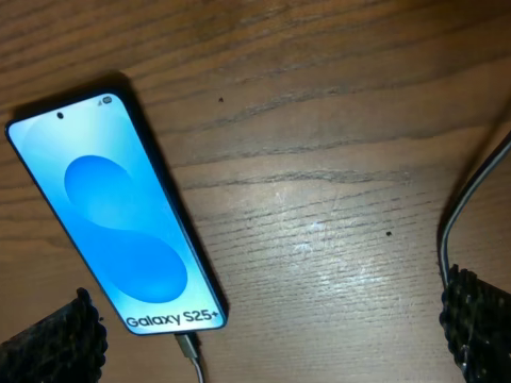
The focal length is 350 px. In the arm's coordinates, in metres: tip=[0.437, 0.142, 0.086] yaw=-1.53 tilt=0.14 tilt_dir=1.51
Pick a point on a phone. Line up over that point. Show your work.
Phone: pixel (84, 144)
Going straight down, the gripper lands at: (285, 186)
Gap right in the image ≈ -0.100 m
Gap up in the image ≈ 0.022 m
Image right, in the arm's axes = (cos(yaw), sin(yaw)) = (cos(-1.53), sin(-1.53)) = (0.041, -0.999)
Image up, in the arm's axes = (-sin(yaw), cos(yaw)) = (0.999, 0.041)
Move = gap right × image right + gap up × image up = -0.100 × (0.041, -0.999) + 0.022 × (0.999, 0.041) = (0.018, 0.101) m
Goal = tip + move = (0.437, 0.142) + (0.018, 0.101) = (0.455, 0.243) m
Length of the move = √(0.018² + 0.101²) = 0.103 m
Lined up to begin with (within 0.02 m)? 0.103 ≥ 0.02, so no
